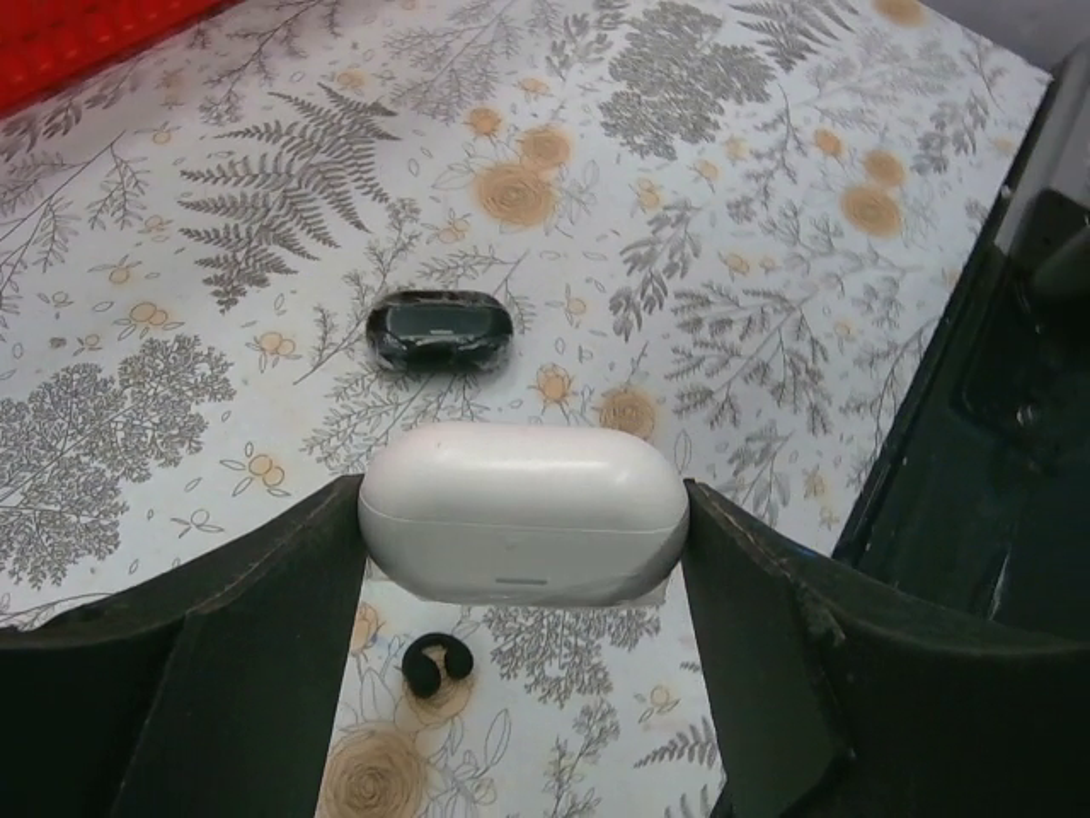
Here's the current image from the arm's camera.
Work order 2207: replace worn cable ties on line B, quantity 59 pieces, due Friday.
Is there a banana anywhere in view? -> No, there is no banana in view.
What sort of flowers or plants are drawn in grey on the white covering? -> Ferns and leafy sprigs
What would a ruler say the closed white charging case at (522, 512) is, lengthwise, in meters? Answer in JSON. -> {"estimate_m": 0.064}
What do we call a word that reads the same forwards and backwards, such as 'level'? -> It is called a palindrome.
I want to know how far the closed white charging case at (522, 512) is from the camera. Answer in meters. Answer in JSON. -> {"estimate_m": 0.125}
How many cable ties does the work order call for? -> The work order calls for 59 pieces.
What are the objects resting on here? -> A table-like surface with a botanical-print covering
